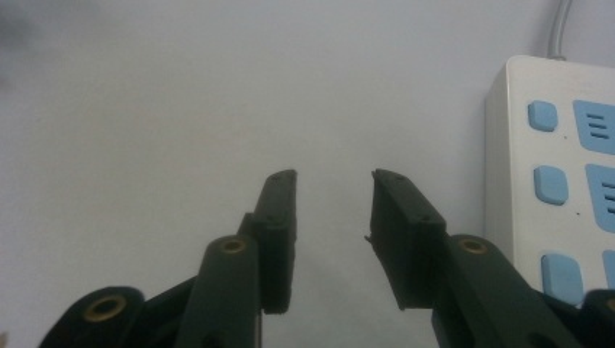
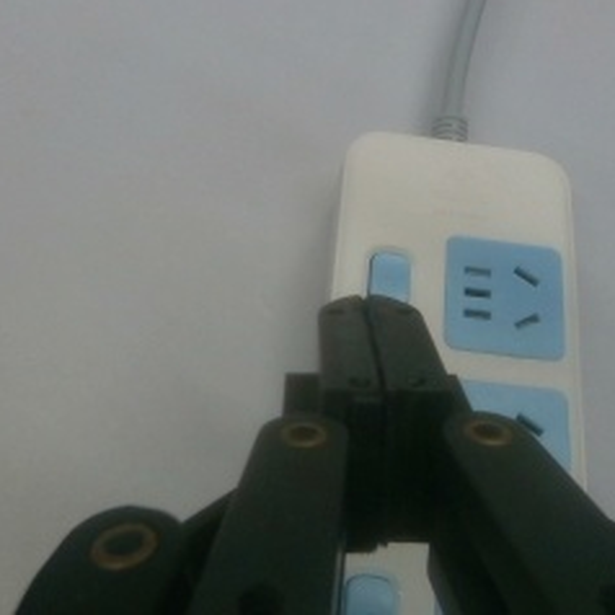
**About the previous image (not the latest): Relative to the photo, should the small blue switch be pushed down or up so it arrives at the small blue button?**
down

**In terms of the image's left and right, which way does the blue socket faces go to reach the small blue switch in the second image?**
left

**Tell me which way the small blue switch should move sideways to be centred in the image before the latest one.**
left

